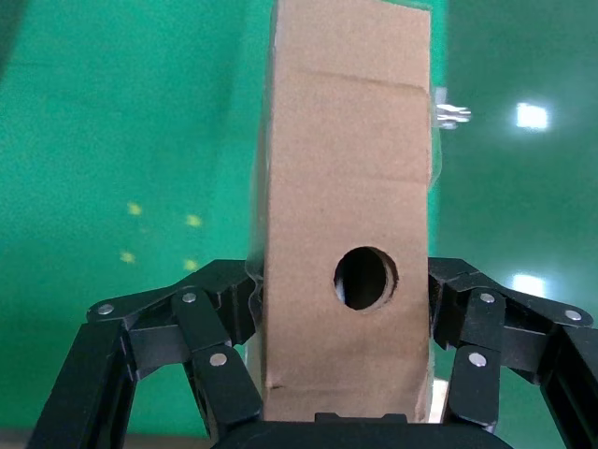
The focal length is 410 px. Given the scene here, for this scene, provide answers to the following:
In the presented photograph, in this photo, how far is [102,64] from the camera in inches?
21.02

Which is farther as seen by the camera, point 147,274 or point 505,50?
point 505,50

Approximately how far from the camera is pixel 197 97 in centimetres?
55.0

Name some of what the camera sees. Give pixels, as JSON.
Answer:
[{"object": "box", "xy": [348, 214]}]

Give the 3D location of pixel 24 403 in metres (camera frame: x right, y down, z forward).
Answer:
(-0.297, 0.194, 0.449)

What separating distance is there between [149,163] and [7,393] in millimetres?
298

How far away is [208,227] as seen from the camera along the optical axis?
52.4cm

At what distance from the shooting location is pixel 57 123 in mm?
511

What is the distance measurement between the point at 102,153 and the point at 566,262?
69.2 centimetres

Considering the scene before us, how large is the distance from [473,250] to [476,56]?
12.85 inches

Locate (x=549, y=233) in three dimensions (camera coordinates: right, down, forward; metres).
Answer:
(0.404, 0.014, 0.635)

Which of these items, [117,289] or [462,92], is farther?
[462,92]

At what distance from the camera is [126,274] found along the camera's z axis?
49.5 centimetres

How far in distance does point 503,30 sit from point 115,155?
2.148ft

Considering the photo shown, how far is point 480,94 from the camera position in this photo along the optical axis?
65.8 cm

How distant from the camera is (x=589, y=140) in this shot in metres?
0.677

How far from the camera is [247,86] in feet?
1.864

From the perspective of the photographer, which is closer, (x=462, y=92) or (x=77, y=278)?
(x=77, y=278)
